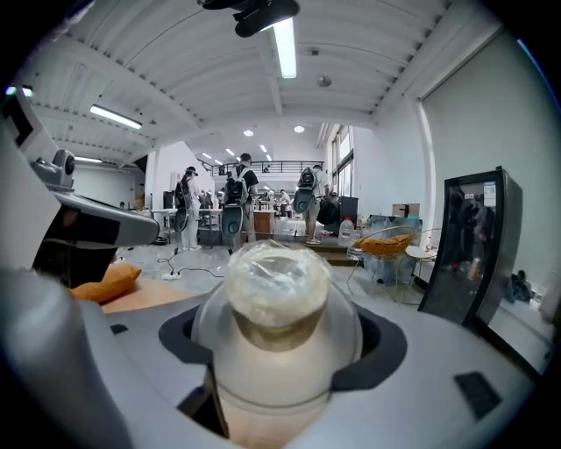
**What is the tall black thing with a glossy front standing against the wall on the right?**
a glass-door fridge or cabinet

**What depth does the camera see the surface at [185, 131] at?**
~2.28 m.

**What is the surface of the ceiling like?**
The white ceiling has long parallel ridges running across it.

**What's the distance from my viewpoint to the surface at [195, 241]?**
~2.20 m.

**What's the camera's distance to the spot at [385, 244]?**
~0.89 m.

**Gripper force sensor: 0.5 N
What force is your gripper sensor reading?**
0.5 N

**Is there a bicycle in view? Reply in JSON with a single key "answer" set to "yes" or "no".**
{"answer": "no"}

